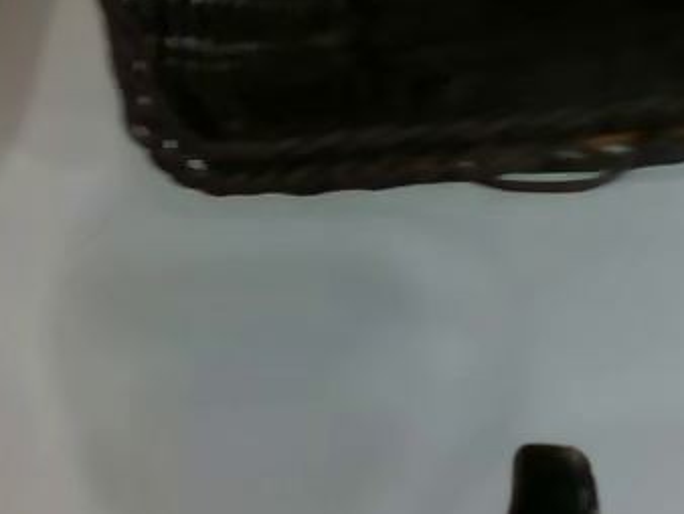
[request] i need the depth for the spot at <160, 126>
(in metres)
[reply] 0.365 metres
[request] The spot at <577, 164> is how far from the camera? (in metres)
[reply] 0.317 metres
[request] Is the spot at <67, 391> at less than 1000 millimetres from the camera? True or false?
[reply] True
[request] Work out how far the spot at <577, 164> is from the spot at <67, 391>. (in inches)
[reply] 10.5 inches
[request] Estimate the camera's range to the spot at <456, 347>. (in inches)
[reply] 17.0 inches
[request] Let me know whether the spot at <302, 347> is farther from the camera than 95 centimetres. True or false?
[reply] False
